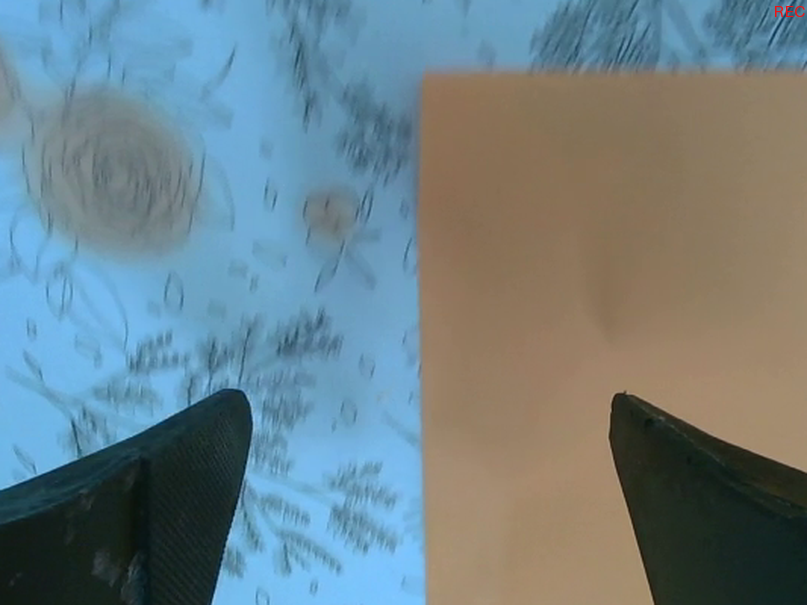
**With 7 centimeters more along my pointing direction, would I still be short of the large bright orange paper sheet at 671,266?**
no

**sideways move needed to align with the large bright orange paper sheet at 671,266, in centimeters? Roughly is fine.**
right: 7 centimeters

